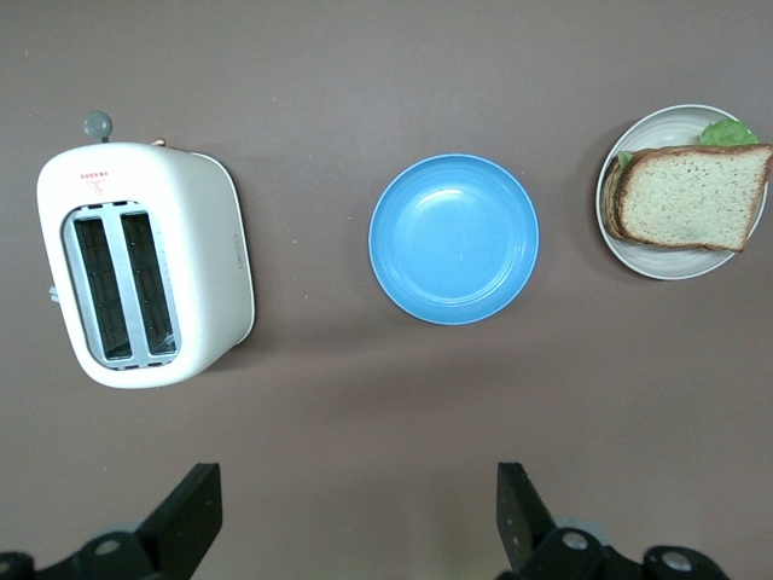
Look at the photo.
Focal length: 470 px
Before approaching the toaster at column 140, row 220, the arm must first move 21.7 centimetres to the left and 10.7 centimetres up.
For the fingertips to be even with the toaster at column 140, row 220, the arm must advance 26.9 centimetres.
